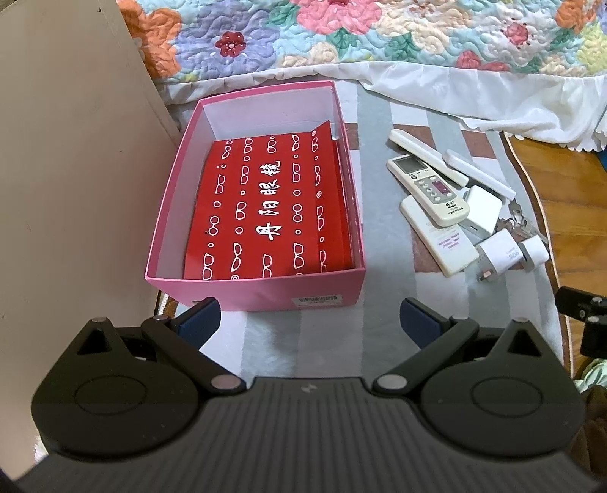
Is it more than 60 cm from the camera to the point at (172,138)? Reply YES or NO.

NO

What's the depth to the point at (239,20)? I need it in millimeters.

315 mm

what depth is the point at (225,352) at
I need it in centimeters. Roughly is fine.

31 cm

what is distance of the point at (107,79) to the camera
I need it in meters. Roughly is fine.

0.23 m

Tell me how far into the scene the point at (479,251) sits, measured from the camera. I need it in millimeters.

319 mm

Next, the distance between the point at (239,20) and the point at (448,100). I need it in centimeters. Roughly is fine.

37 cm

